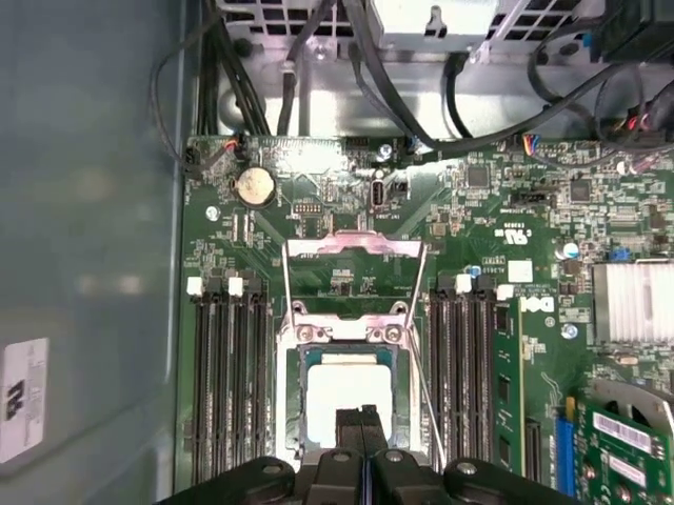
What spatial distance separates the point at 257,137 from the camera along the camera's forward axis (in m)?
0.233

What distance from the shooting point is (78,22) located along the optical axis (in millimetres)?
135

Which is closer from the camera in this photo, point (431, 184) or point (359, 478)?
point (359, 478)

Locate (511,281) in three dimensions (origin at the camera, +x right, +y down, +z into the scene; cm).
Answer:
(9.6, 1.3, 22.8)

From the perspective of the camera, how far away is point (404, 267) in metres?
0.227

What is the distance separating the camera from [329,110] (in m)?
0.249

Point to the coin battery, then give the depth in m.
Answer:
(254, 188), 0.224 m

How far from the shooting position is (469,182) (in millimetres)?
232

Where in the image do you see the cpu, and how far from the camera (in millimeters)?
(347, 392), 213 millimeters

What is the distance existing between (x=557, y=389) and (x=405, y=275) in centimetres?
10.3

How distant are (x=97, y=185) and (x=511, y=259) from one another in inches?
7.90

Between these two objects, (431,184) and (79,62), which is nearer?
(79,62)

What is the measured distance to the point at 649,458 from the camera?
16.3 centimetres

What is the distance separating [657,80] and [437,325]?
0.184 m

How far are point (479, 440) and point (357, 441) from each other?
0.394 feet

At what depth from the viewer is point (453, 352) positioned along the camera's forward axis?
0.724ft

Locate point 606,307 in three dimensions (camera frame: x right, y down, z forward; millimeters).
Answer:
(143, 27, 218)

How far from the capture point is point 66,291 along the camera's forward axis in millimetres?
130
